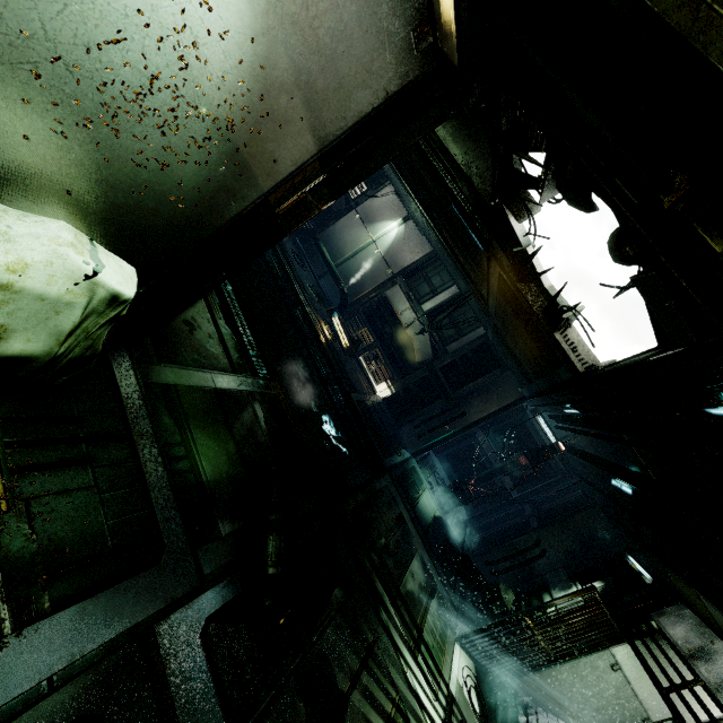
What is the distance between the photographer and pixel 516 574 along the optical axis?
441 inches

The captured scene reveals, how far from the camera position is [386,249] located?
550 inches

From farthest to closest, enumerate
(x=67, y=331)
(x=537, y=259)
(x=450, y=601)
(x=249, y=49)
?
(x=450, y=601)
(x=537, y=259)
(x=67, y=331)
(x=249, y=49)

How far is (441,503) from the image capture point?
1298 centimetres

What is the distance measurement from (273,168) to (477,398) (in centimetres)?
1109

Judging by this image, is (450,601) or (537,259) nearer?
(537,259)

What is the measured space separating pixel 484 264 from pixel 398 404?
231 inches

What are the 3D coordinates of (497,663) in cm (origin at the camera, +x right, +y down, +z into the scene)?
(306, 679, 812)

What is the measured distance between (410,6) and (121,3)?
1399mm

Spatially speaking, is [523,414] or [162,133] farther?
[523,414]

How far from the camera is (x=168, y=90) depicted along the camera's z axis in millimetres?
1775

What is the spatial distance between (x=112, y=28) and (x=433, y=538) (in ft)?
35.3

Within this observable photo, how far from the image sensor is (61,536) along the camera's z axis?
1.95 m

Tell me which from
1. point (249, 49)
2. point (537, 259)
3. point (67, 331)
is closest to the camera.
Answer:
point (249, 49)

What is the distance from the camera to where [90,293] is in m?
1.80

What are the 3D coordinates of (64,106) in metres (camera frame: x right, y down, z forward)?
(-1.35, -1.16, 1.65)

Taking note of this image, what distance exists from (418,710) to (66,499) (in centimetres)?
573

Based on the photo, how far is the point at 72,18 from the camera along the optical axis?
1418 mm

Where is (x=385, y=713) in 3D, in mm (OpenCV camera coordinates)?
(300, 4350, 4469)

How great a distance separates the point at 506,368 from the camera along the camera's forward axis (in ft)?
38.8

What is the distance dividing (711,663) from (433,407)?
8.03 meters

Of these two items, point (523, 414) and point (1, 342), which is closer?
point (1, 342)

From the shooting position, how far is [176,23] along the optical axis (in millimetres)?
1568
